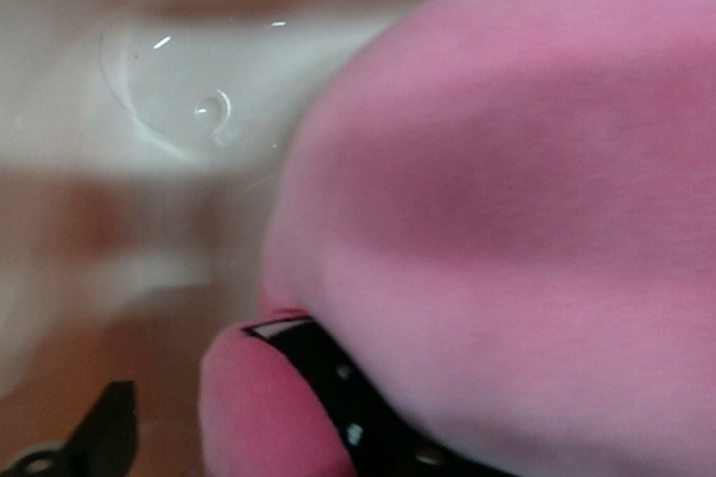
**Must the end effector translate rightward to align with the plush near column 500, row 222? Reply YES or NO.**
YES.

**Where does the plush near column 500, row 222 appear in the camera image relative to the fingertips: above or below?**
Above.

